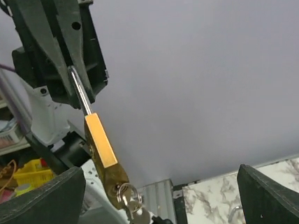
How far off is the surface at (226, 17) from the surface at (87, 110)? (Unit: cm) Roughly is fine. Best guess: 55 cm.
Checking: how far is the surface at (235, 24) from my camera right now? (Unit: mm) 673 mm from the camera.
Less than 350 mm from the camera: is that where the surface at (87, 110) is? Yes.
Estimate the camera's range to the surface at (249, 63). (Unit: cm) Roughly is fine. Estimated at 72 cm.
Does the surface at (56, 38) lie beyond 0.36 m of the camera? No.
